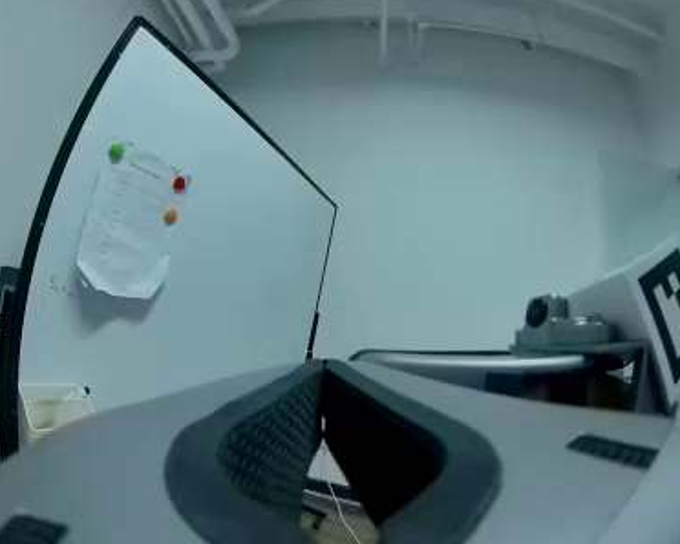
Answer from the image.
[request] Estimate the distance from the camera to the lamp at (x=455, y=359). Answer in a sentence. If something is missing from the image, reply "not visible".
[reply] not visible
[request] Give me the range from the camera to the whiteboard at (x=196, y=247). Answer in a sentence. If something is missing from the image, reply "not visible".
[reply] It's roughly 2.0 ft from the lens.
